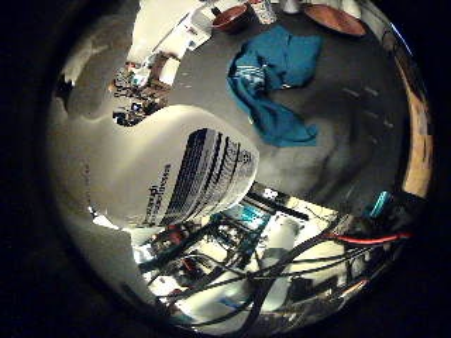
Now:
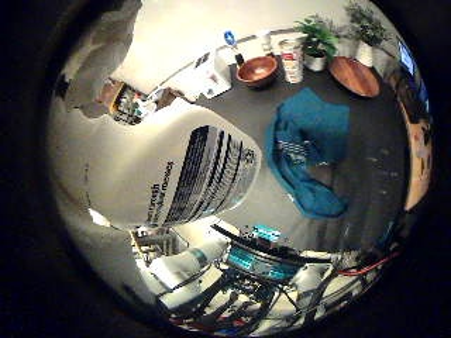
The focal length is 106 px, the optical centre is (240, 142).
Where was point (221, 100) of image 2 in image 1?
[202, 49]
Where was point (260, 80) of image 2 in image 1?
[230, 23]
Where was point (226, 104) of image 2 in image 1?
[206, 53]
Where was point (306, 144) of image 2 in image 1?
[264, 66]
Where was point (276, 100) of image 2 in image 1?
[248, 39]
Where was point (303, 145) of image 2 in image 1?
[260, 67]
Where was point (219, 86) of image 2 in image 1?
[199, 37]
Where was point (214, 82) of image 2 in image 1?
[194, 34]
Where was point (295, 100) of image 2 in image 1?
[264, 36]
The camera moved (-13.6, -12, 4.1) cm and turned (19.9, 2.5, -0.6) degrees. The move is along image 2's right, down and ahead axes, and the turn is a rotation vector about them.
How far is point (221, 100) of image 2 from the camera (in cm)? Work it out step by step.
Match in image 1: (202, 49)
Lens distortion: too large to triangulate
Estimated depth: about 57.9 cm
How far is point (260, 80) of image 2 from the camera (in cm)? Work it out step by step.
Match in image 1: (230, 23)
Lens distortion: too large to triangulate
Estimated depth: about 38.9 cm
